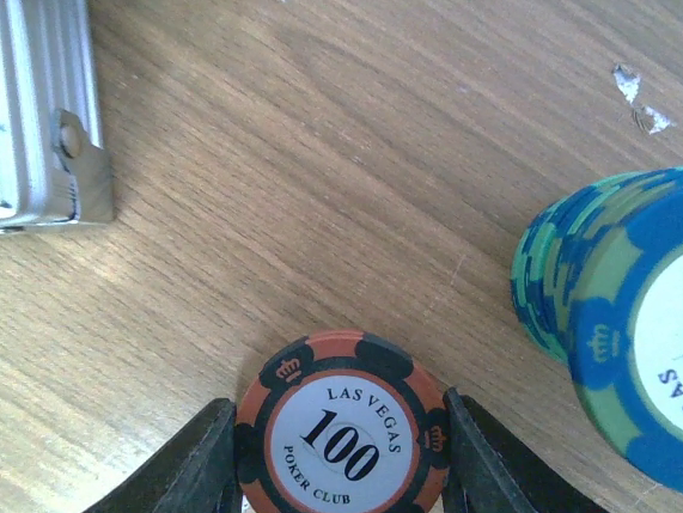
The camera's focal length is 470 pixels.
**Question:** Depth to point <102, 379>, please. Report lengths in m. Just the number.
**Answer:** 0.099

**Question:** Give me the range from the camera to point <203, 472>. Report lengths in m. Just the number.
**Answer:** 0.071

**Question:** How much is the distance from point <102, 379> to the open silver case at <26, 107>? Report lengths in m. Just the number.
**Answer:** 0.057

**Question:** Camera distance of point <583, 34>? Report lengths in m. Just the number.
**Answer:** 0.101

**Question:** So how far is point <583, 34> from point <293, 101>? Report lengths in m. Just the number.
**Answer:** 0.064

